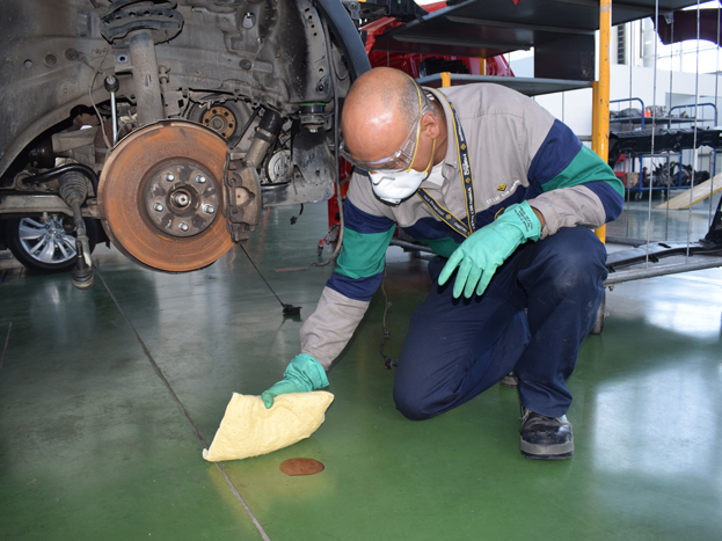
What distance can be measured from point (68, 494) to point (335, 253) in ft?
3.44

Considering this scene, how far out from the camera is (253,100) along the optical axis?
215cm

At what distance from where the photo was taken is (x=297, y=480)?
144 centimetres

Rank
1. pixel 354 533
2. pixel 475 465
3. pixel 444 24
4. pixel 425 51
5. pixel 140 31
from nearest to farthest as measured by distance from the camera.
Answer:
pixel 354 533
pixel 475 465
pixel 140 31
pixel 444 24
pixel 425 51

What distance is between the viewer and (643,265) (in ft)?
8.71

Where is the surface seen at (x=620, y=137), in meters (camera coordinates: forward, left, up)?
(3.00, -1.33, 0.68)

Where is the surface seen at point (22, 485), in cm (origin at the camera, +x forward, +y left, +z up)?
(145, 83, -53)

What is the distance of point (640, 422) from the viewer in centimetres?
170

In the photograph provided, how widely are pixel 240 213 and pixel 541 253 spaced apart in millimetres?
945

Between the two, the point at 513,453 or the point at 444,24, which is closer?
the point at 513,453

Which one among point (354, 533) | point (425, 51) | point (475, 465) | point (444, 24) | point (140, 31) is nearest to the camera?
point (354, 533)

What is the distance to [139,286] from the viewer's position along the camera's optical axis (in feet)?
12.3

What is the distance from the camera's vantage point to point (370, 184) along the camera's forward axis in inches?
67.1

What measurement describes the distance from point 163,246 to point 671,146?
8.98ft

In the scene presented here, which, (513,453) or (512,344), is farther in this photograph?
(512,344)

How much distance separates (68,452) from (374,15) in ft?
8.48

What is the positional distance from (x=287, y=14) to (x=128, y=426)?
5.09 feet

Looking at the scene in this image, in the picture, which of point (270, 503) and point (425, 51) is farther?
point (425, 51)

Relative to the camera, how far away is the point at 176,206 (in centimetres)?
189

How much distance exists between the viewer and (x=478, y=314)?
72.4 inches

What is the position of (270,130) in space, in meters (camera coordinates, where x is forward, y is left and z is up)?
(2.19, 0.34, 0.52)

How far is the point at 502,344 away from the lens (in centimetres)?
194

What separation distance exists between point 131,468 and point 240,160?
0.98 metres
